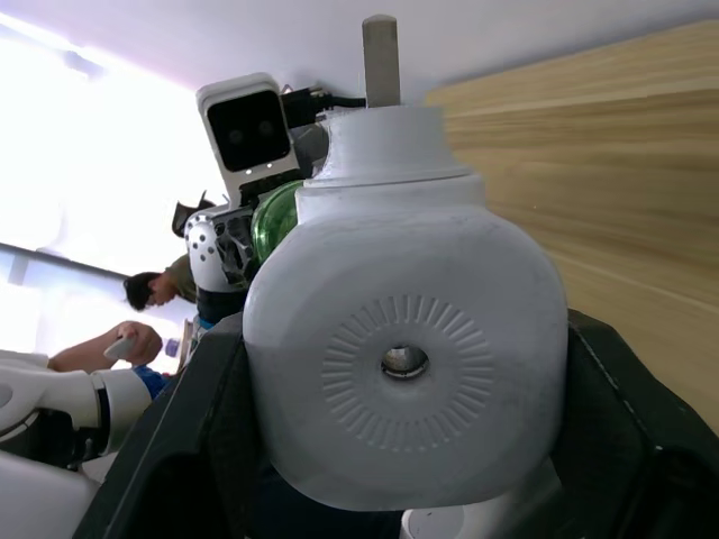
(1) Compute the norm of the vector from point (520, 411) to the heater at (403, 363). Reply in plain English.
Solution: They're about 0.022 m apart.
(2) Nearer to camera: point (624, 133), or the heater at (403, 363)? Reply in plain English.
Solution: It looks like the heater at (403, 363) is nearer.
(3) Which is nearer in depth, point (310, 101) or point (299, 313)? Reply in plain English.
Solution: Point (299, 313) is closer.
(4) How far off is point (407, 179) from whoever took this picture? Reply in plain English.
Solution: Depth: 0.075 m.
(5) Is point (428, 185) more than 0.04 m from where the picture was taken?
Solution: Yes.
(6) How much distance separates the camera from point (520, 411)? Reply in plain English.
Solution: 0.077 m or so.
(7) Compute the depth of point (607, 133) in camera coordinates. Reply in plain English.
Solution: 0.351 m, roughly.
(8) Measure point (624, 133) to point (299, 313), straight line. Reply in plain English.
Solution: Around 0.358 m.
